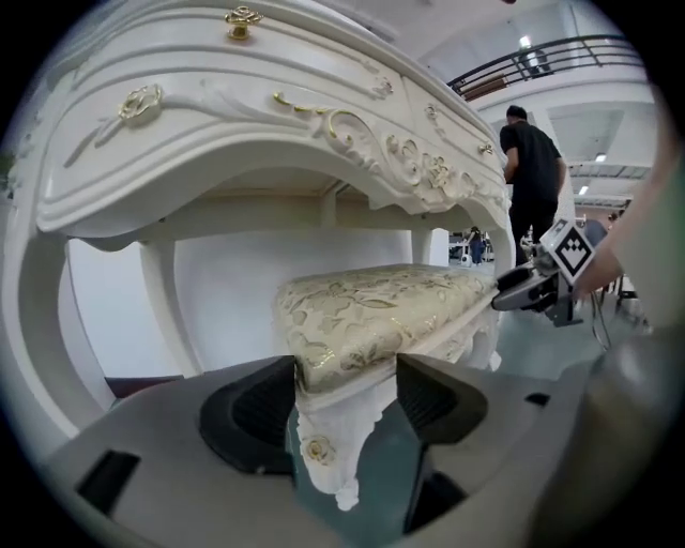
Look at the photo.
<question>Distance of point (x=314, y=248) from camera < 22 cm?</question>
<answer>No.</answer>
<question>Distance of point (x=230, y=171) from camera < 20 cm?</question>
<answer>Yes.</answer>
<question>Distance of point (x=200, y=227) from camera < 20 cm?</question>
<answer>No.</answer>
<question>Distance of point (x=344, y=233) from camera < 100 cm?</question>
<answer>Yes.</answer>
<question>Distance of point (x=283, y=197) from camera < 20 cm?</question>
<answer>No.</answer>
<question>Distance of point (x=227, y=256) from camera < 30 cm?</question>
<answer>No.</answer>
